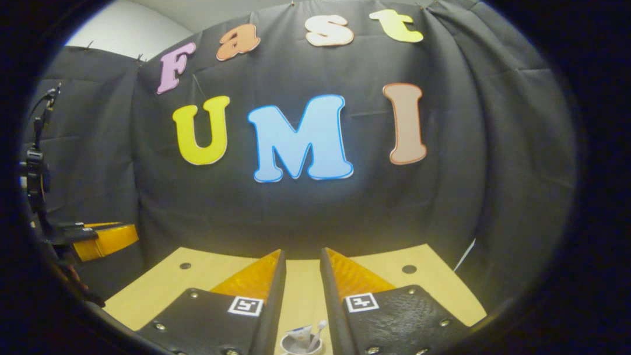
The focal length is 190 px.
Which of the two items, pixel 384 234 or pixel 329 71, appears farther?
pixel 384 234

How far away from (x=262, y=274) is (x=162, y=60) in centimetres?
117.7

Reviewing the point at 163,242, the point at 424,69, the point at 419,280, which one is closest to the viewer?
the point at 419,280

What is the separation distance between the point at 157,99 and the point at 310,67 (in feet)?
2.469

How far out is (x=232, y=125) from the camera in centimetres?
61.0

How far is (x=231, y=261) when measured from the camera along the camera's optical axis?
0.644 m

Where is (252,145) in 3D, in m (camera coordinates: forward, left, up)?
(0.624, 0.223, 0.128)

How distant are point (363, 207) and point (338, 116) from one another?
369mm

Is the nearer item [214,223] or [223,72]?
[223,72]

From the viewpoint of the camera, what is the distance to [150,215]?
0.616 m

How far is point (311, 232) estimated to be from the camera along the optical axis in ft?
2.243

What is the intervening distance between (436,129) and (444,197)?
308 millimetres

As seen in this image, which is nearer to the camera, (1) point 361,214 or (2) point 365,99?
(2) point 365,99

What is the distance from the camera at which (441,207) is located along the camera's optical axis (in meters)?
0.641

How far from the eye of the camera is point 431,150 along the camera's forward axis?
0.599m

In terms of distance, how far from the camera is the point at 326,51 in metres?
0.537

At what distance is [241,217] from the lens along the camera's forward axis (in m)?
0.685

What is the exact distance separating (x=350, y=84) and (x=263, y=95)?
0.307m

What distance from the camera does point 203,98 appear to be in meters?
0.591

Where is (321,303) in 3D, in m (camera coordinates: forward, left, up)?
(0.429, -0.028, -0.417)

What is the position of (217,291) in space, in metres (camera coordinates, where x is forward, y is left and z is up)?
(0.075, 0.052, -0.073)

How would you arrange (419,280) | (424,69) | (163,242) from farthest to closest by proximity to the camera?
(163,242) > (424,69) > (419,280)

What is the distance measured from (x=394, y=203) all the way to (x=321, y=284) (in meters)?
0.412
